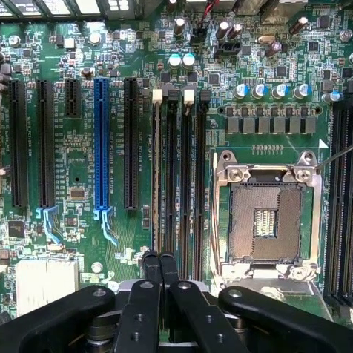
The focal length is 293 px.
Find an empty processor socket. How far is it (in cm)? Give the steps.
Location: (265, 220)
Endpoints: (264, 262), (267, 182)
Span in pixels = √((267 - 264)² + (262 - 182)²) = 80 px
Physical span ≈ 5.7 cm
Depth = focal length · physical span / span in pixels = 293 · 5.7 / 80 = 20.9 cm
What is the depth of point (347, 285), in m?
0.21
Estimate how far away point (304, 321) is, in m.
0.09
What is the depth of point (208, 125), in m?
0.20
